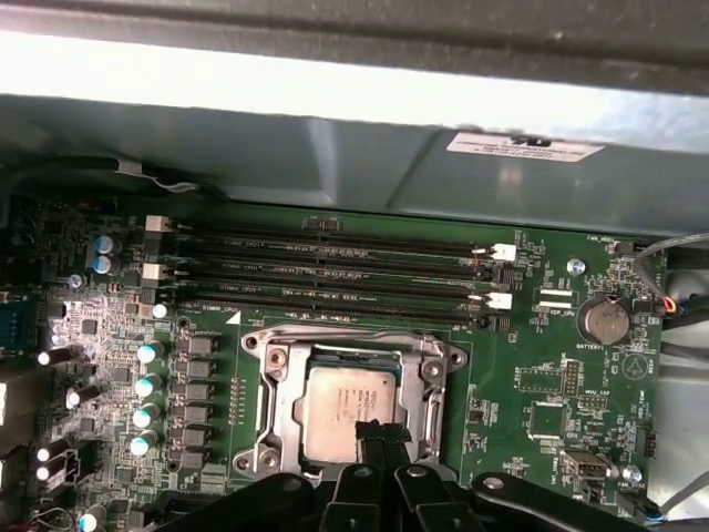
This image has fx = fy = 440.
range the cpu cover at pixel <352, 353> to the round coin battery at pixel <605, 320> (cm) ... 12
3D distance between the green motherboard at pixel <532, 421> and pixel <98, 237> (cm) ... 21
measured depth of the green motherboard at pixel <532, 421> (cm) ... 20
